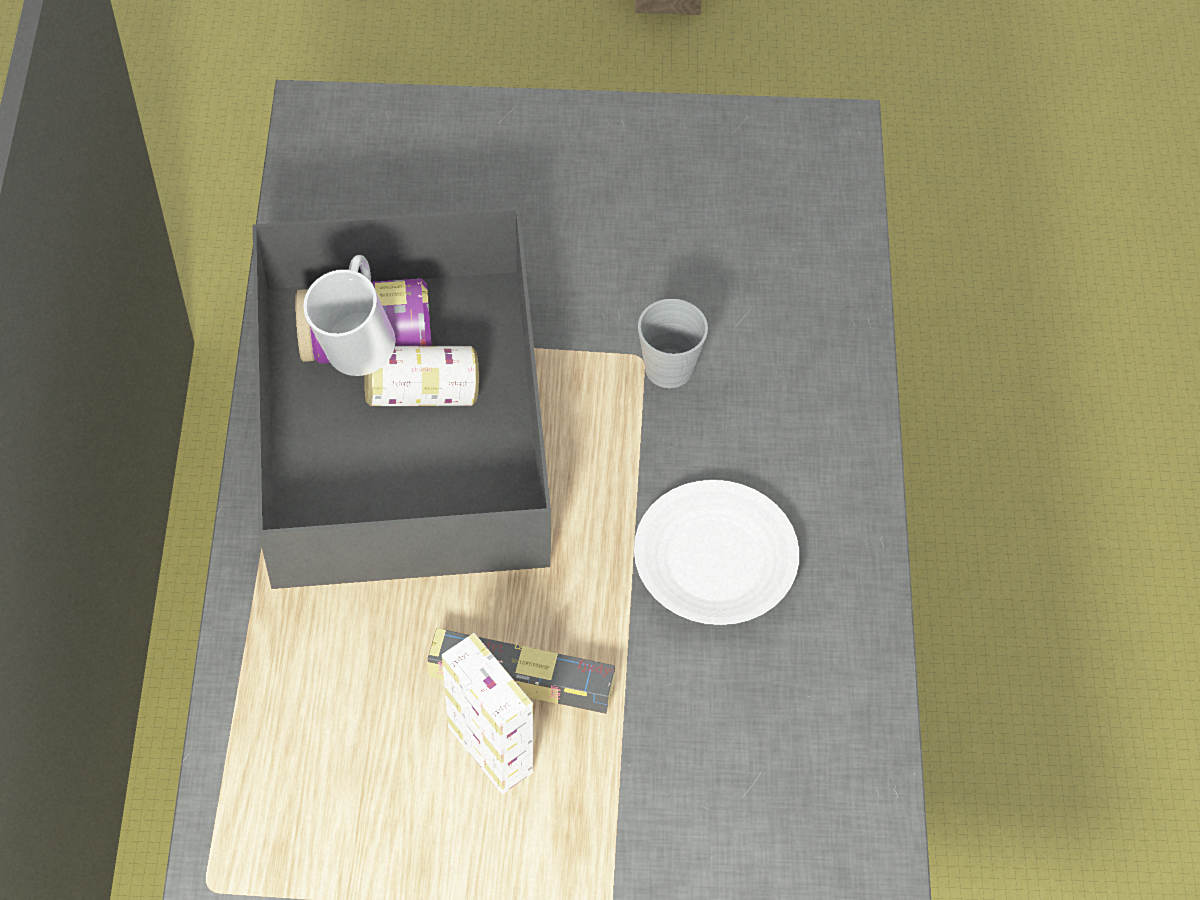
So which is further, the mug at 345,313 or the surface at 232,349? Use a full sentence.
Of the mug at 345,313 and the surface at 232,349, the camera is farther from the surface at 232,349.
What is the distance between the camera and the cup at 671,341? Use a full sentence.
The z-distance from the camera to the cup at 671,341 is 2.39 meters.
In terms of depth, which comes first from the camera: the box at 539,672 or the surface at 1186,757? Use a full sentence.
In the depth comparison of the box at 539,672 and the surface at 1186,757, the closer one is the box at 539,672.
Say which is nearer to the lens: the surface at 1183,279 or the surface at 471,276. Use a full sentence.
Of the surface at 1183,279 and the surface at 471,276, nearest the camera position is the surface at 471,276.
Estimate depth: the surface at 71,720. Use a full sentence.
From the lens, the surface at 71,720 is about 2.43 meters away.
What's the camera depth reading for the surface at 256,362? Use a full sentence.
The image puts the surface at 256,362 at a depth of 2.24 meters.
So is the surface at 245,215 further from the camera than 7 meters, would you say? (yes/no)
No.
